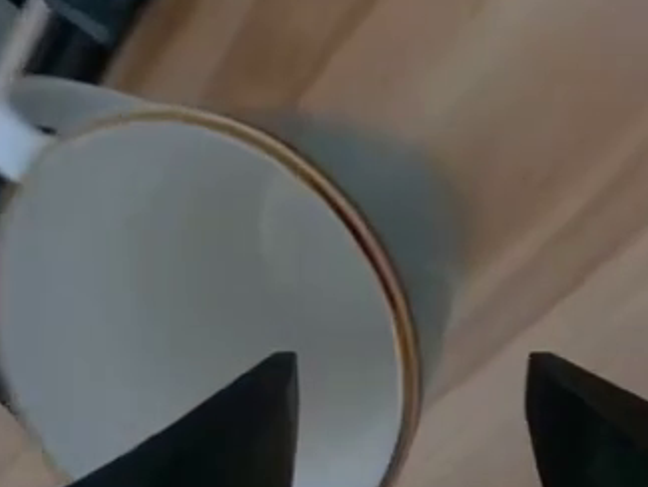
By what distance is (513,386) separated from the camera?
0.221 meters

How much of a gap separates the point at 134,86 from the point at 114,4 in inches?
1.34

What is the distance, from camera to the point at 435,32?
20.6 cm

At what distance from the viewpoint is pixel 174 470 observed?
66 mm

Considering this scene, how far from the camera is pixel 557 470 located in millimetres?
90

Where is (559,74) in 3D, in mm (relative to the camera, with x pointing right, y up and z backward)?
(72, 52, -196)

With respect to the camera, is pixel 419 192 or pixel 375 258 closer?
pixel 375 258

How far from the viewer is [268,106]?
231 millimetres

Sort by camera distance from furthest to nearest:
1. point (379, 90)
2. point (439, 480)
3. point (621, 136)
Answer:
point (439, 480)
point (379, 90)
point (621, 136)

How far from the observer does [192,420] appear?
79 mm

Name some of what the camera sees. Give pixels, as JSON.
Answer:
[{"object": "handle", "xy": [2, 136]}, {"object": "white mug", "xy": [182, 290]}]

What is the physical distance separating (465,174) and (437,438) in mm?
98

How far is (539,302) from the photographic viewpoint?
8.36 inches

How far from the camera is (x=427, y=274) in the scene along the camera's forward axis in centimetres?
22.4

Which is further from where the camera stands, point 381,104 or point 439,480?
point 439,480

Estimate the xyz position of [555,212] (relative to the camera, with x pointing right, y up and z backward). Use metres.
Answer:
(0.075, 0.010, -0.205)

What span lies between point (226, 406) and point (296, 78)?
6.37 inches

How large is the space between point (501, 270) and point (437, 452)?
0.244ft
